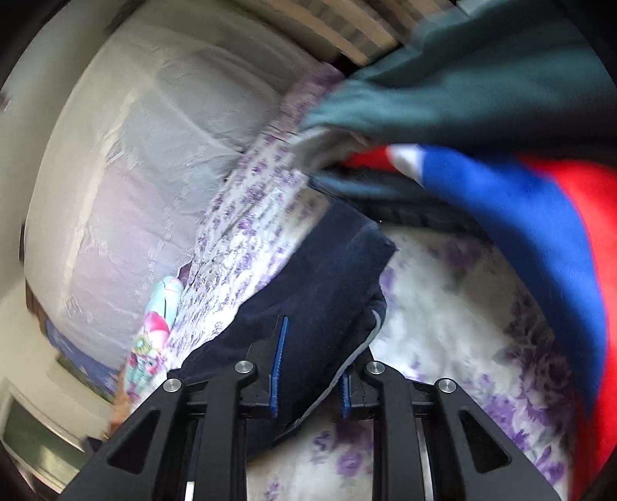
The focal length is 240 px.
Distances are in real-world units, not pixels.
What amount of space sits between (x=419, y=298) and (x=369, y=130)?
0.393 feet

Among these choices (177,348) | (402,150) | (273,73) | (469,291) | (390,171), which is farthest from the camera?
(273,73)

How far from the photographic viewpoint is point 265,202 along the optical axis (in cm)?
58.5

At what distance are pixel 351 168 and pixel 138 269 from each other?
3.369 ft

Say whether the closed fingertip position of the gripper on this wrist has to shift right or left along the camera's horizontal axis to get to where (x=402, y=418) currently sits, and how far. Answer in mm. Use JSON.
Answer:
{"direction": "right", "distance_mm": 24}

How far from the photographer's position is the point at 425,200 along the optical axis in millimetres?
124

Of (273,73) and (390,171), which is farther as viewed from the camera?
(273,73)

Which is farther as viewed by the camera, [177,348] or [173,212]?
[173,212]

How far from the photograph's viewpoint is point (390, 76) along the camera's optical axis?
0.146m

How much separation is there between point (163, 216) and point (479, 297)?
0.968 m

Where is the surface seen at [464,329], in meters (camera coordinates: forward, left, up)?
(0.082, -0.065, -0.029)

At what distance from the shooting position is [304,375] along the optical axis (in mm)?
95

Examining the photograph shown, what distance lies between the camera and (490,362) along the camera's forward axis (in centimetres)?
6.5

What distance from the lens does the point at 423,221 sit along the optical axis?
0.131 meters

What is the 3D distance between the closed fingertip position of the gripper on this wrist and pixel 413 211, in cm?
9.2

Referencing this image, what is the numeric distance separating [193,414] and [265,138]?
76.2cm

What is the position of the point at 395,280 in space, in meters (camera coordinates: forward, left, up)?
(0.130, -0.049, -0.011)

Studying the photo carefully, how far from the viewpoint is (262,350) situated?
0.291ft

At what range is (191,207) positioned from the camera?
30.38 inches

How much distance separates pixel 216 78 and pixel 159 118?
24.5 centimetres

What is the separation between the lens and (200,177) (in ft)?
2.346

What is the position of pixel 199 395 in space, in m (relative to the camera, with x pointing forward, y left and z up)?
(0.067, 0.038, -0.046)

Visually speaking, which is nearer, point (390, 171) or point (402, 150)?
point (402, 150)

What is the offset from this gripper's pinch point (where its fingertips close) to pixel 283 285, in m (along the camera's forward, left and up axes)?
(0.068, 0.023, 0.017)

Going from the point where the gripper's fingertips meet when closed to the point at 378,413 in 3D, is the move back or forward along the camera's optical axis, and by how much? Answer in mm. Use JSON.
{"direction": "back", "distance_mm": 69}

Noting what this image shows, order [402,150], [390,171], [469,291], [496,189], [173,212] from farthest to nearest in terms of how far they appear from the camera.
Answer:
[173,212] → [390,171] → [402,150] → [469,291] → [496,189]

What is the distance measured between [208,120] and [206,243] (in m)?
0.425
